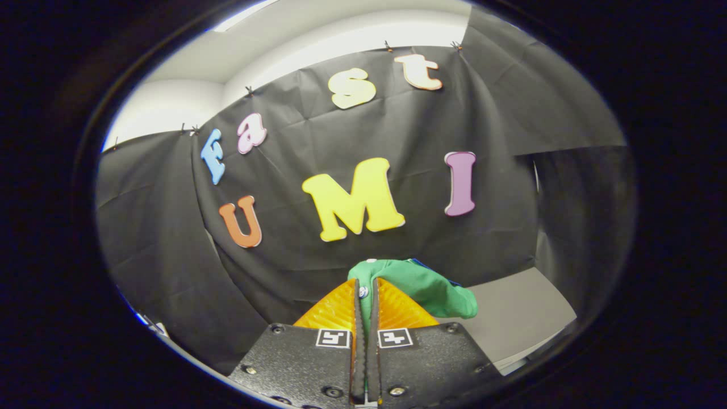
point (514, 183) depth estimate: 59 cm
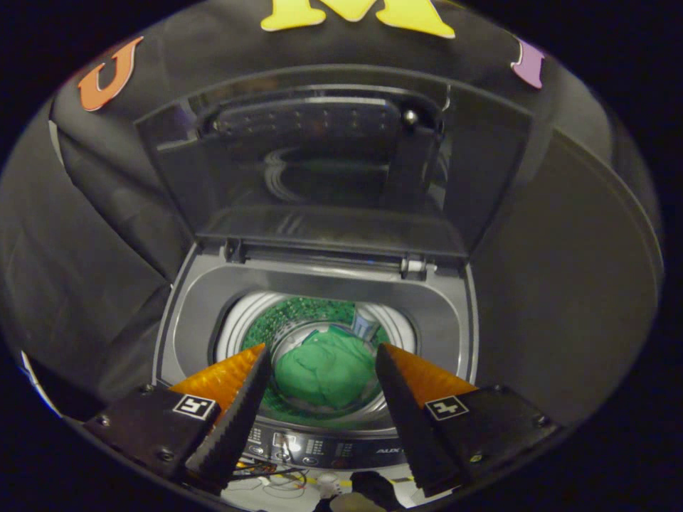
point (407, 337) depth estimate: 23 cm
